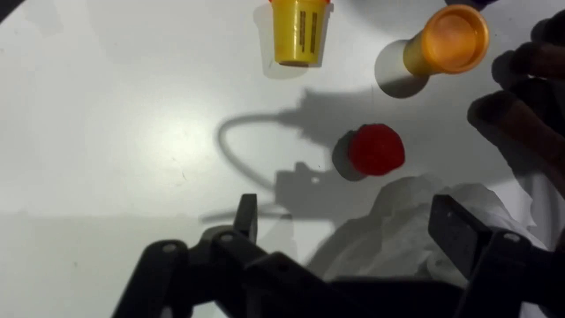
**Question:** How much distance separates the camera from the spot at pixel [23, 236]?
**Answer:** Around 29.8 cm.

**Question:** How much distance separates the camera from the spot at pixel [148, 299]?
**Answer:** Around 8.5 cm.

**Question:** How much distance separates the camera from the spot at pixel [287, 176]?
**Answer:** Around 30.5 cm.

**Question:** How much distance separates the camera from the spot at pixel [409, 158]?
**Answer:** Around 31.0 cm.

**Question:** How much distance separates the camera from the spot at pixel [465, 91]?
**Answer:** Around 30.8 cm.

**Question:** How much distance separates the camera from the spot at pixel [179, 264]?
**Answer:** Around 10.0 cm.

